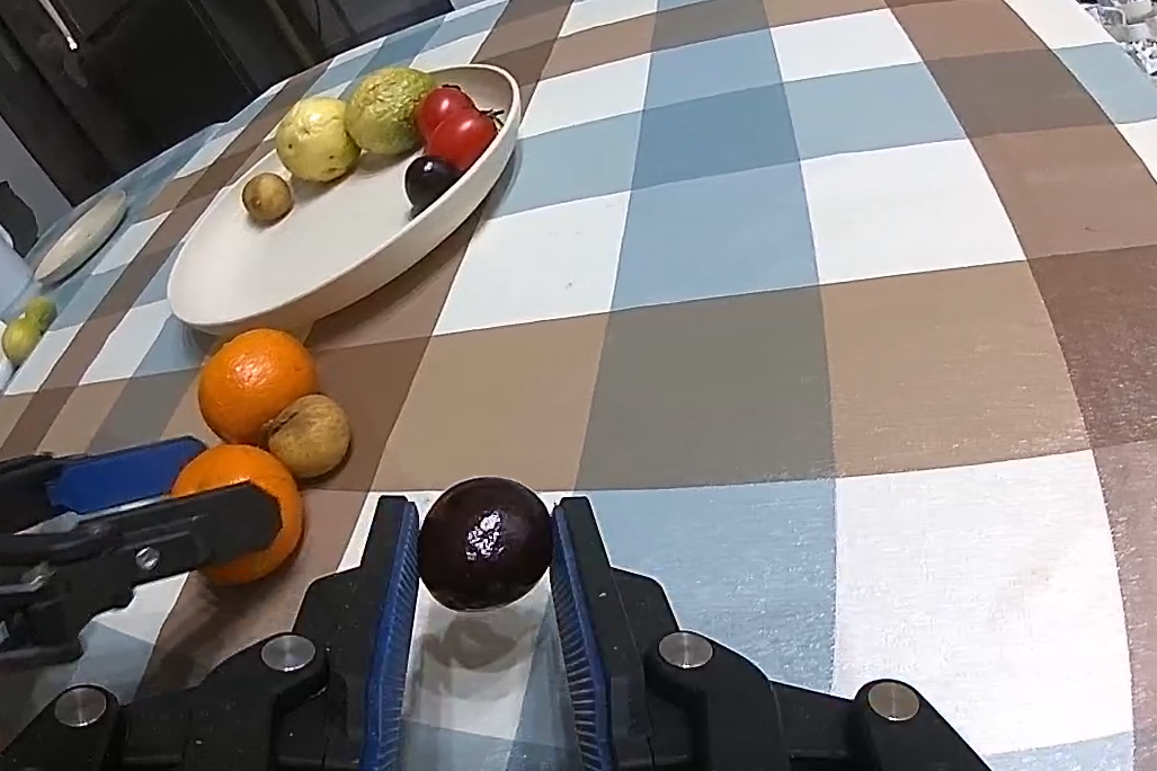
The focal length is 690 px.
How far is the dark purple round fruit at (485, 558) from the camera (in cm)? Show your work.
Actual span ~ 2.4 cm
Edges: (485, 477), (485, 609)
Span in the image = 609 - 477 = 132 px
Depth = focal length * actual span / span in the image = 690 * 2.4 / 132 = 12.5 cm
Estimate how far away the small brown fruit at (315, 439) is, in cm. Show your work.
Actual span ~ 2.3 cm
Edges: (286, 410), (339, 463)
Span in the image = sqrt((339 - 286)**2 + (463 - 410)**2) = 75 px
Depth = focal length * actual span / span in the image = 690 * 2.3 / 75 = 21.2 cm
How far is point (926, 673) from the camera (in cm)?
10.3
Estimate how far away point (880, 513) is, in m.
0.13
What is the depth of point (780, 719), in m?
0.06
